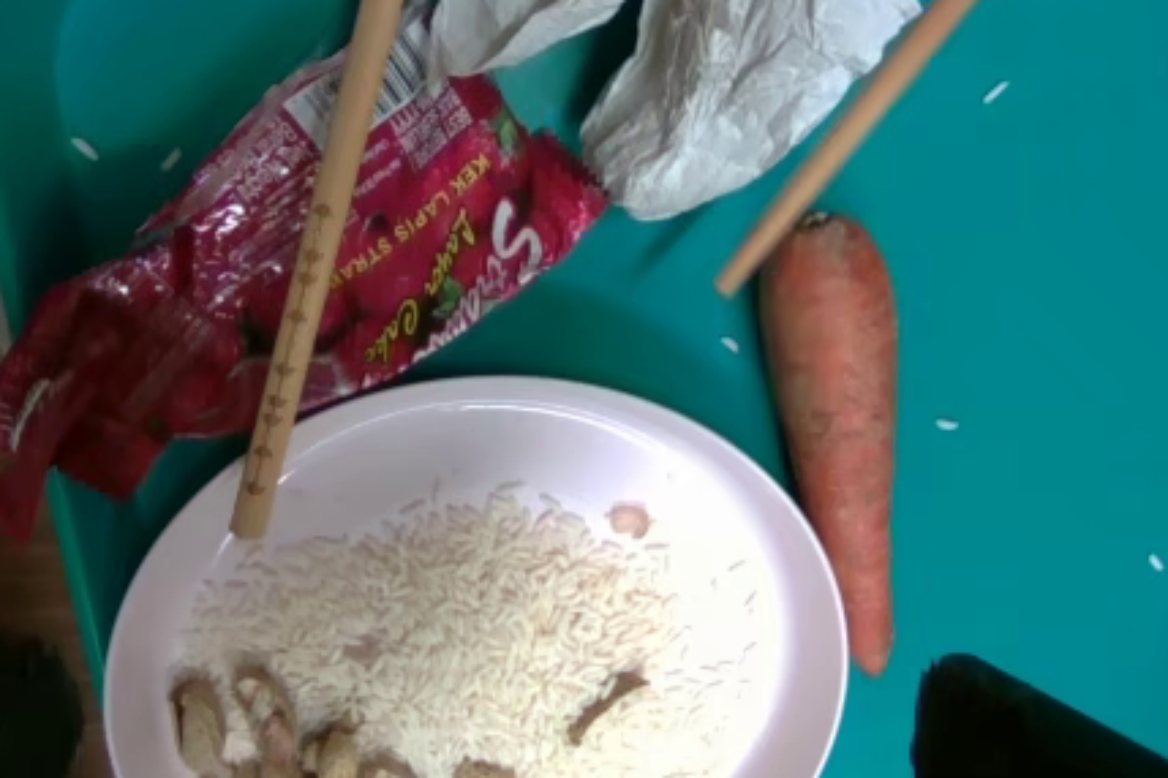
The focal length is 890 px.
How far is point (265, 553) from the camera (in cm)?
21.8
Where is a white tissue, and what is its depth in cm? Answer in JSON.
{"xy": [777, 6], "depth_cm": 13.6}
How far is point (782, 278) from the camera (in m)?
0.194
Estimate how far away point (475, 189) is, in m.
0.179
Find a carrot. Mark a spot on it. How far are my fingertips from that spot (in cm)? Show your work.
Where the fingertips would meet: pixel (489, 688), depth ≈ 9.5 cm
Carrot: pixel (831, 333), depth ≈ 19.2 cm
Forward = object depth - fingertip depth = 19.2 - 9.5 = 9.7 cm
Right of the fingertips ≈ 7.4 cm
Down from the fingertips ≈ -4.3 cm
Straight-line distance = √(forward² + right² + down²) = √(9.7² + 7.4² + (-4.3)²) = 12.9 cm
